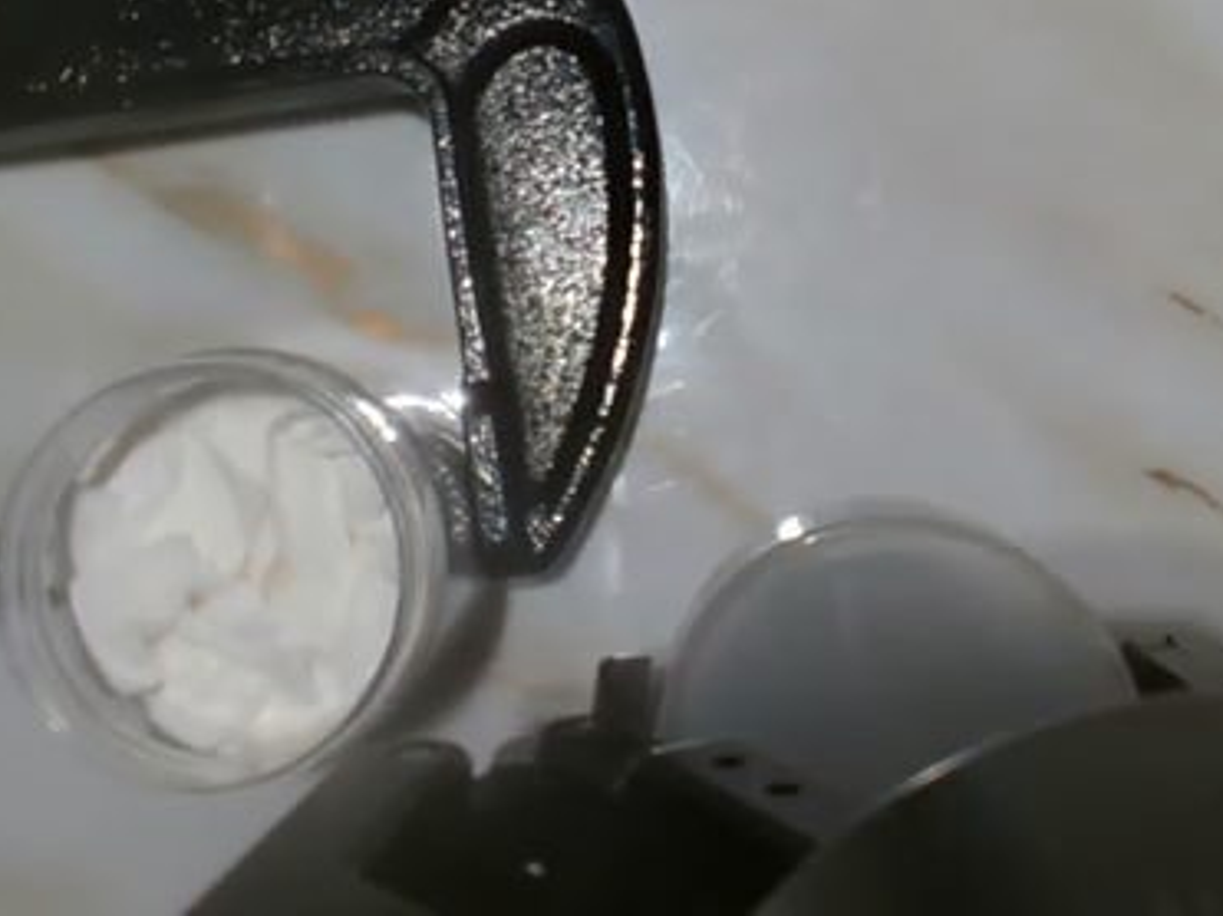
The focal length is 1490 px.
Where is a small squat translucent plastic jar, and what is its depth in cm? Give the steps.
Pixel: (140, 403)
Endpoints: (222, 354), (222, 785)
Span in the image = 785 - 354 = 431 px
Physical span ~ 6.7 cm
Depth = focal length * physical span / span in the image = 1490 * 6.7 / 431 = 23.2 cm
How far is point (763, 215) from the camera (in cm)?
29.3
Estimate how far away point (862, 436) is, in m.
0.290
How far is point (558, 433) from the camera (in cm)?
27.5
